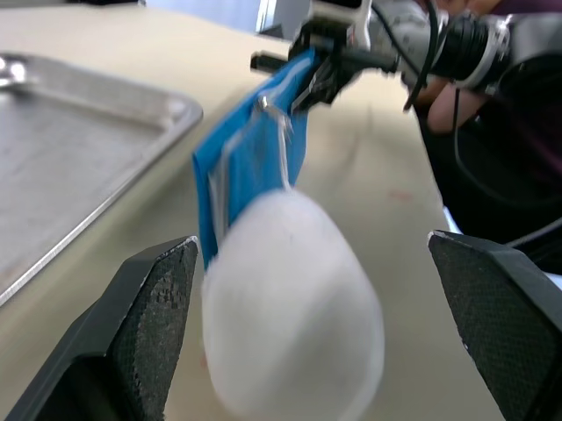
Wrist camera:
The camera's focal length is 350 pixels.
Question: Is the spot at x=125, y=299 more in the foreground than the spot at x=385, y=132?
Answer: Yes.

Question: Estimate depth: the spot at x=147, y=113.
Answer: Estimated at 304 mm.

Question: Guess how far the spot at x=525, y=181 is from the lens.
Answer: I'd estimate 852 mm.

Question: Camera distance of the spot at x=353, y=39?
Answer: Close to 262 mm.

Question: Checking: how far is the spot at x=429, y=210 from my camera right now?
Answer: Depth: 272 mm.

